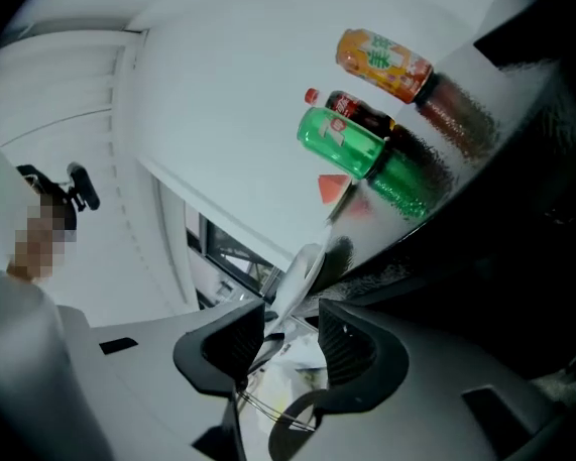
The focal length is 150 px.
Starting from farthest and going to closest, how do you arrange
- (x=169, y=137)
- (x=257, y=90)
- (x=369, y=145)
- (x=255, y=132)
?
(x=169, y=137) → (x=255, y=132) → (x=257, y=90) → (x=369, y=145)

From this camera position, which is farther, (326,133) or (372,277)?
(326,133)

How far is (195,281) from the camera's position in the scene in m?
2.098

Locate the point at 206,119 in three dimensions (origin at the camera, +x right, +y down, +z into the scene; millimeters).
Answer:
(-290, -392, 431)

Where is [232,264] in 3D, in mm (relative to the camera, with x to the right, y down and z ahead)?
(-553, 344, 1461)

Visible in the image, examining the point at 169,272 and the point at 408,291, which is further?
the point at 169,272

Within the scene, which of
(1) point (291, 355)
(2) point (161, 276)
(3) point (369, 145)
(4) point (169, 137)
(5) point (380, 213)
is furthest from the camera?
(2) point (161, 276)

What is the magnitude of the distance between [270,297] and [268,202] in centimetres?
119.5

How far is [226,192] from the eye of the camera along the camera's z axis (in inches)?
23.44

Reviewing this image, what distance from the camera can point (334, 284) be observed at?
10.5cm

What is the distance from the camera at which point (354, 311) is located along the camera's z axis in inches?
2.79

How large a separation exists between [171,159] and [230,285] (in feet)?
4.722

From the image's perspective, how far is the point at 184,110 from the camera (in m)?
0.453

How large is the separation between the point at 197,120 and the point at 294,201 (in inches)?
19.08

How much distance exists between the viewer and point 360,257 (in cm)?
8.8

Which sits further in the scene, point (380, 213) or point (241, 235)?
point (241, 235)

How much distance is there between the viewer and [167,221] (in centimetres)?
147.2

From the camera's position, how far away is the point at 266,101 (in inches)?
12.52

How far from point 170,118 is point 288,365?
2.431 meters

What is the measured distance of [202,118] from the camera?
0.436 meters

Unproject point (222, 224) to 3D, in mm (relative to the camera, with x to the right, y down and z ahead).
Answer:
(-325, -29, 723)

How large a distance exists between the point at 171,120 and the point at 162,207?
1229 millimetres

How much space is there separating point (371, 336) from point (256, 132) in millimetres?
478
